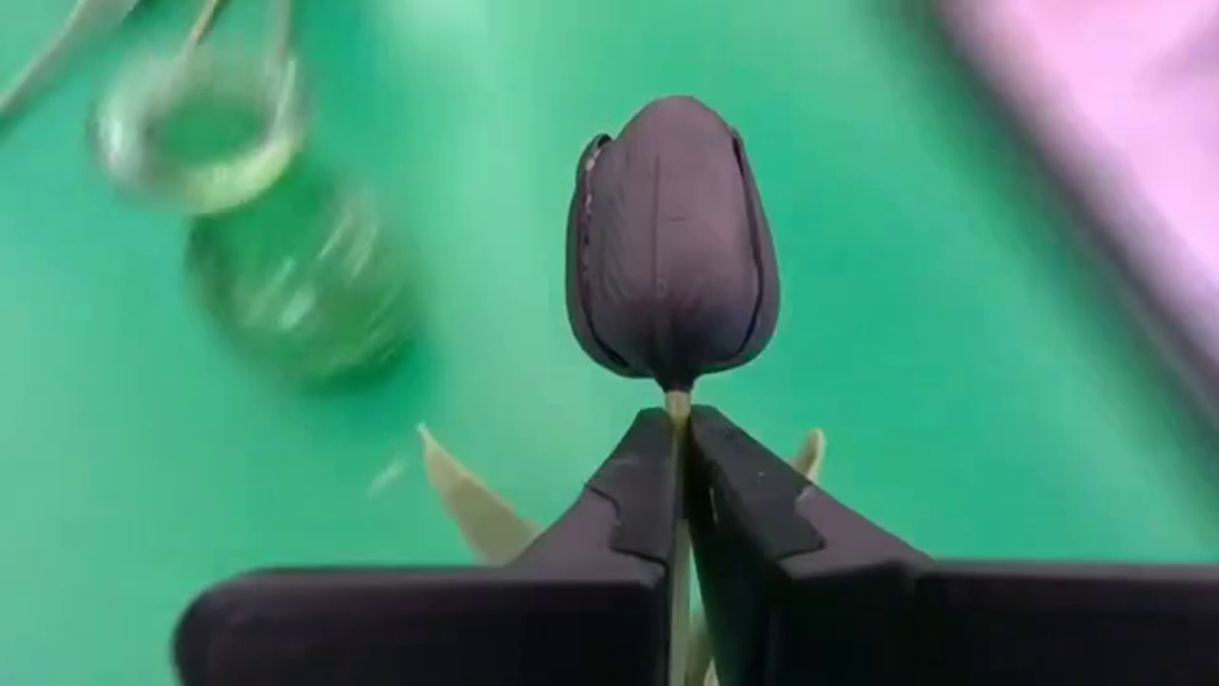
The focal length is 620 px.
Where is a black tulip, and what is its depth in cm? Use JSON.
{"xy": [671, 248], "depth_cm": 10.1}
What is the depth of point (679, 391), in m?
0.105
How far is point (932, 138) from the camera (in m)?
0.395
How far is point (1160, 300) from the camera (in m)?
0.364
